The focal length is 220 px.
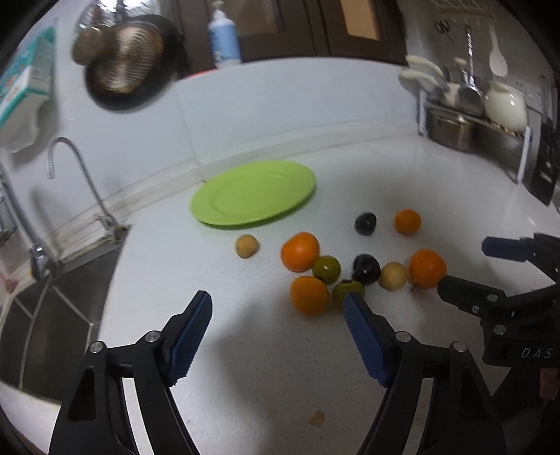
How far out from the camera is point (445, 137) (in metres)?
0.458

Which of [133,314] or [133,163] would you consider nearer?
[133,314]

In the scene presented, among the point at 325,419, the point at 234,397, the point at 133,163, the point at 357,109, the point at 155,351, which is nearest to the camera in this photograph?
the point at 155,351

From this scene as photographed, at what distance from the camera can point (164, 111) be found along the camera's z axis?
354 millimetres

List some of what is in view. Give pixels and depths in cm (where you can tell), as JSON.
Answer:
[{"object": "orange", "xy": [309, 295], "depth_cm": 16.9}, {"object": "green fruit", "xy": [347, 291]}]

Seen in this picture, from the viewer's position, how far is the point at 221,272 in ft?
0.787

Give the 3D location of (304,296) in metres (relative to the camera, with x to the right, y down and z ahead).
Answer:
(0.022, 0.047, 0.169)

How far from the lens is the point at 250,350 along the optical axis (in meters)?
0.164

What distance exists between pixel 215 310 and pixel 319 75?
53.5 cm

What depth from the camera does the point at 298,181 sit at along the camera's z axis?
1.172ft

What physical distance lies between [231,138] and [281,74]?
19.1cm

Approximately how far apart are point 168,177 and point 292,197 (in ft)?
1.004

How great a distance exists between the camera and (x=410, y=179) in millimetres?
340

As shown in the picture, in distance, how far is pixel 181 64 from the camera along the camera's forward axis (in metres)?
0.342

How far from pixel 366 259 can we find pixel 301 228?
0.110 m

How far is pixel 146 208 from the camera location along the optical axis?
43.3cm

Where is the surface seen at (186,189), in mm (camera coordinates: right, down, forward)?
(-210, -111, 459)

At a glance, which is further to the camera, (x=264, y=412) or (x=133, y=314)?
(x=133, y=314)
